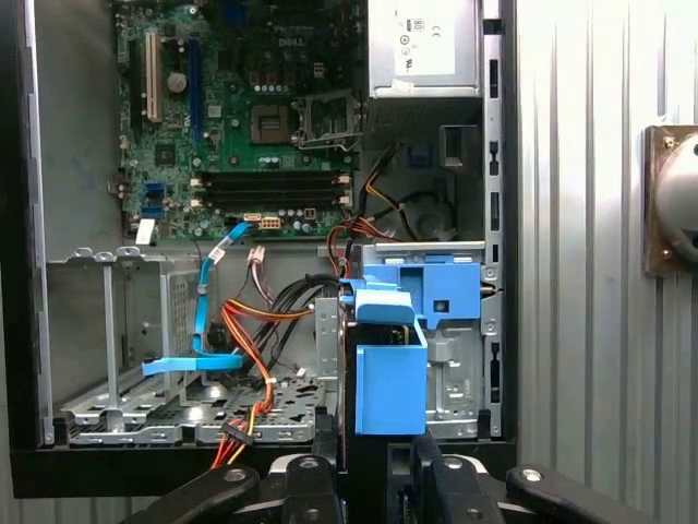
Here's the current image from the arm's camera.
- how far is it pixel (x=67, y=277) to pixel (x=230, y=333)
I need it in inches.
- Around 6.0 in
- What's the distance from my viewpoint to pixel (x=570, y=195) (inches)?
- Around 18.4 in
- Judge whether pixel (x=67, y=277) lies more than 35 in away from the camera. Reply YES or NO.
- NO
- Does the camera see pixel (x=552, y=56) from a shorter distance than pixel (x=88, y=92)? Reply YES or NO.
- NO
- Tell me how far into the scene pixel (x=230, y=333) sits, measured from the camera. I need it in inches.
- Around 17.1 in
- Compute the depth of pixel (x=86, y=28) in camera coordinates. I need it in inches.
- Around 15.7 in
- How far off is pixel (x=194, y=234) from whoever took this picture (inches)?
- Around 17.7 in
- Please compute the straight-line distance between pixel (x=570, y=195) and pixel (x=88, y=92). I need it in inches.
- Around 19.6 in
